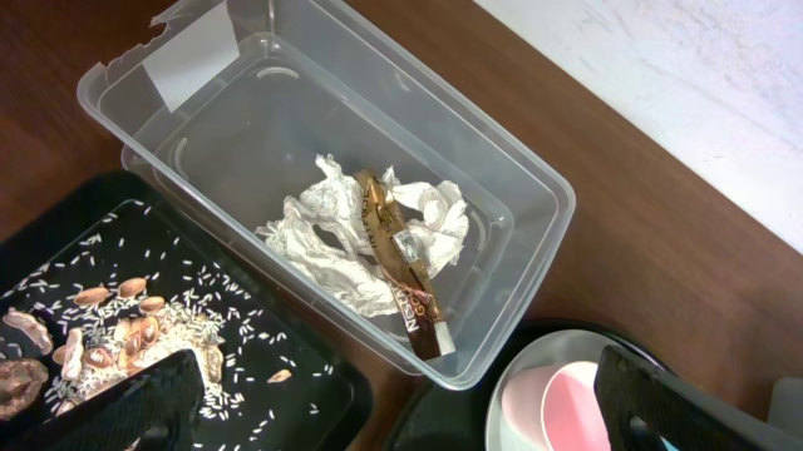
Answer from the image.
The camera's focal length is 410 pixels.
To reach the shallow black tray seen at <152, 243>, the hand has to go left.
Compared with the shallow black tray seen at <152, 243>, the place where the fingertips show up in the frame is lower.
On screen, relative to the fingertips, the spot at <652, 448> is lower.
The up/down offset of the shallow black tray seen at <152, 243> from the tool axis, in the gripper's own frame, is 0.084 m down.
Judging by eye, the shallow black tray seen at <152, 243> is 0.328 m from the camera.
